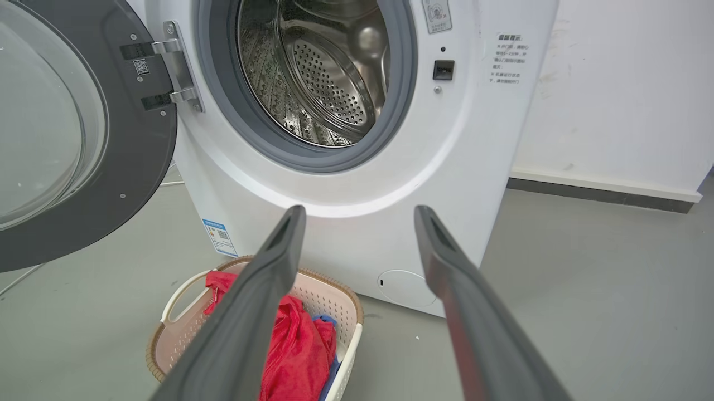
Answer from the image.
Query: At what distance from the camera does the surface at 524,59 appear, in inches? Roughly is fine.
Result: 11 inches
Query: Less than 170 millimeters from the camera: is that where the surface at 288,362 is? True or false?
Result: False
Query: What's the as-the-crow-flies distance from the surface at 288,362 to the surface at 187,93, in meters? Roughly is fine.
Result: 0.46 meters
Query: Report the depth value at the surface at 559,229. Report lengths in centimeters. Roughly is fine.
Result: 78 centimeters
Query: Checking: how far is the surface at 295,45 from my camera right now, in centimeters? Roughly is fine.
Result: 74 centimeters
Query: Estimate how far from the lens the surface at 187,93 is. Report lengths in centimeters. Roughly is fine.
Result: 46 centimeters
